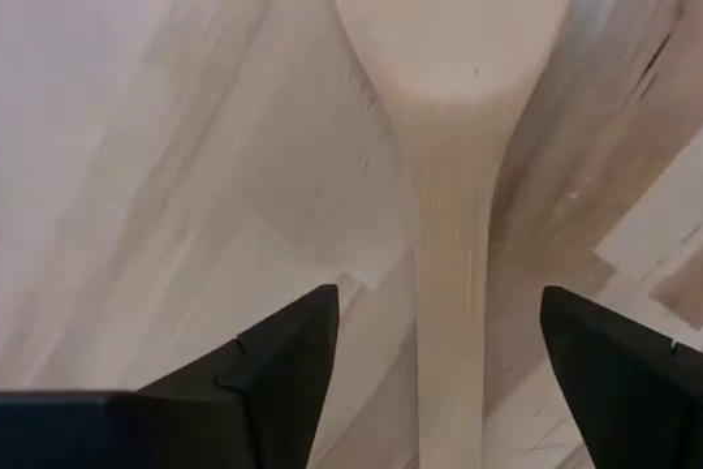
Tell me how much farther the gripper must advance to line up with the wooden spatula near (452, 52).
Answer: 0.017 meters.
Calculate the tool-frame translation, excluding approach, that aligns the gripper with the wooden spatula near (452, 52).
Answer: Right: 0.002 meters, then up: 0.063 meters.
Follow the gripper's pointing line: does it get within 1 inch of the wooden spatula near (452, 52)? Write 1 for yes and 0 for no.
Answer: 0
